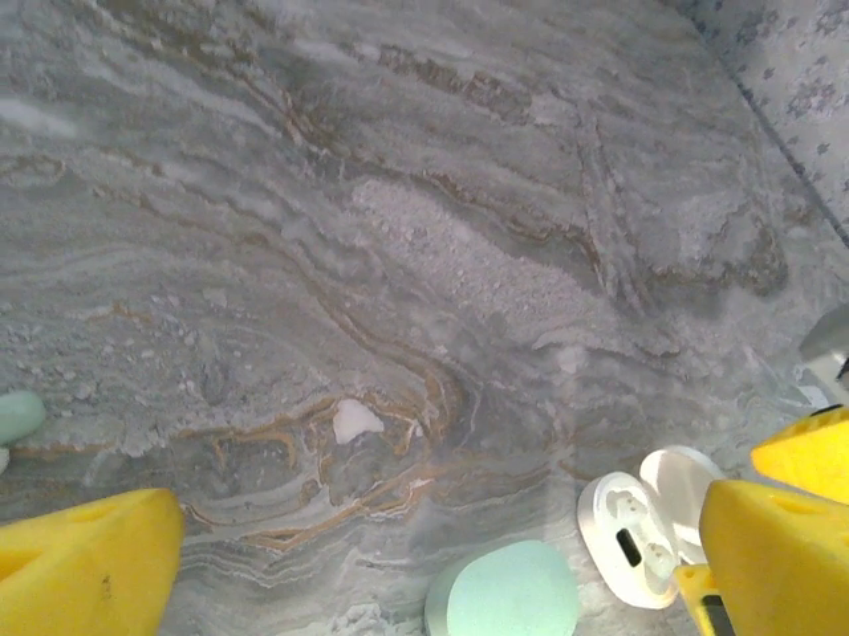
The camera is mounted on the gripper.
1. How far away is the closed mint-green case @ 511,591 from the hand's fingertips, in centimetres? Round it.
12 centimetres
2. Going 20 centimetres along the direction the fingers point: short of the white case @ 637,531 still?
no
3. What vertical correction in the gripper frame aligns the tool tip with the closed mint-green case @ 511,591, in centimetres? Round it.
down 10 centimetres
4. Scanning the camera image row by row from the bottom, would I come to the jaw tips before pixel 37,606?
no
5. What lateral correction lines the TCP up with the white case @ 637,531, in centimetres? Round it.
right 9 centimetres
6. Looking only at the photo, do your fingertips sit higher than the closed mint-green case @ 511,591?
yes
